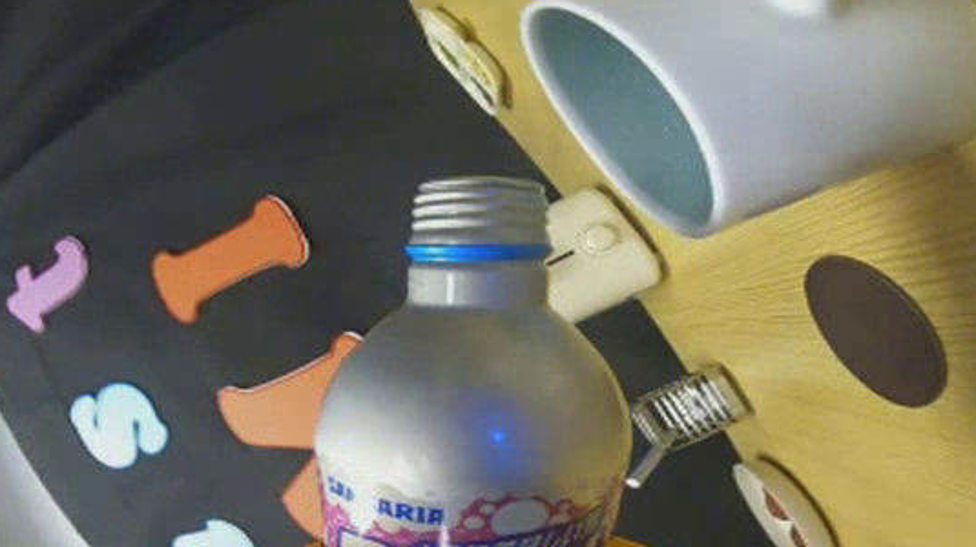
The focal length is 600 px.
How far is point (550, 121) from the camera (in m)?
0.524
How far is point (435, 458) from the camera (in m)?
0.100
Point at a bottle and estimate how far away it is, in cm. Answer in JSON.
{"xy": [473, 425], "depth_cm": 10.1}
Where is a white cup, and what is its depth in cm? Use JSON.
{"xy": [772, 64], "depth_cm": 9.9}
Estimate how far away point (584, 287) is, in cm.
54.6
